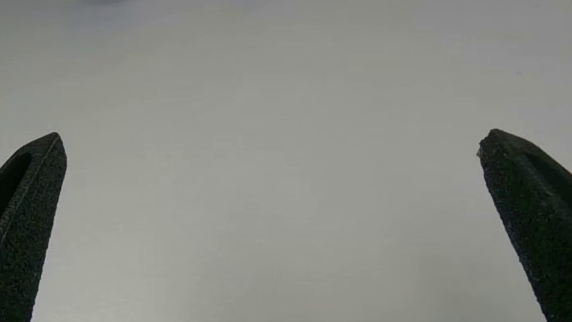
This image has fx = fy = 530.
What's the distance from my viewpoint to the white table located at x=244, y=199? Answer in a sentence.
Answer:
The depth of the white table located at x=244, y=199 is 29.4 cm.
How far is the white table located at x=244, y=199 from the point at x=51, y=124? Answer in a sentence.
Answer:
The white table located at x=244, y=199 and the point at x=51, y=124 are 15.4 cm apart.
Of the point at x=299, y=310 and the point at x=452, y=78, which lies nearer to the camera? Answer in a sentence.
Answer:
For the point at x=299, y=310 versus the point at x=452, y=78, closer to the camera is the point at x=299, y=310.
